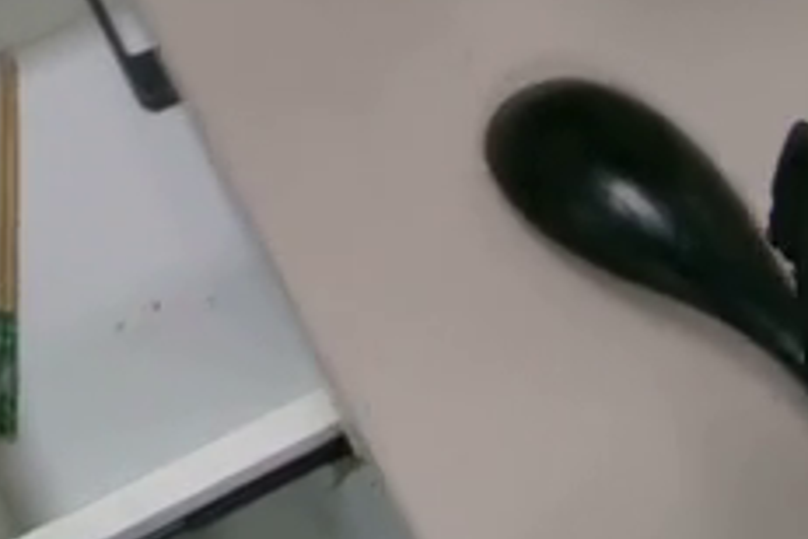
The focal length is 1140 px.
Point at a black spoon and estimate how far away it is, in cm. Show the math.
Position in the image: (610, 183)
Opposite edges: (637, 283), (709, 159)
Span in pixels = √((709 − 637)² + (283 − 159)²) = 143 px
Actual span ≈ 3.0 cm
Depth = focal length × actual span / span in pixels = 1140 × 3.0 / 143 = 23.9 cm
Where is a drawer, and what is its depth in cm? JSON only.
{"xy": [176, 400], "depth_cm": 65.7}
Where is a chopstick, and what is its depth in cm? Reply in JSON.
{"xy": [5, 103], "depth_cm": 70.7}
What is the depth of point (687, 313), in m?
0.253
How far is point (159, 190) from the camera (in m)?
0.692
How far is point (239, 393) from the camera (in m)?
0.656
